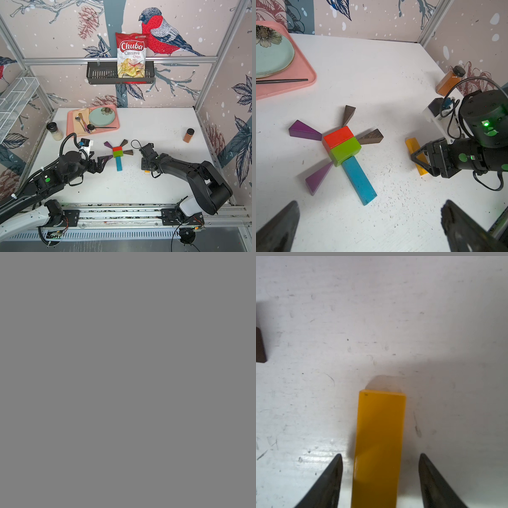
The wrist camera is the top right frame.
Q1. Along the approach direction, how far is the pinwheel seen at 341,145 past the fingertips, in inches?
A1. I'd say 7.6 inches.

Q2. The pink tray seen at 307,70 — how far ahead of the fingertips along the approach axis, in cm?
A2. Still 37.2 centimetres.

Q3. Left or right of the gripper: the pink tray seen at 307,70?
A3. Looks like left.

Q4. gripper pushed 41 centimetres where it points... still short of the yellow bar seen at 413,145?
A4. Nope.

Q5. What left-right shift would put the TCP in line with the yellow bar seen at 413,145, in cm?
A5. Something like 11.4 centimetres right.

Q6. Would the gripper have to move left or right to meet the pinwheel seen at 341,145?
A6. The pinwheel seen at 341,145? left.

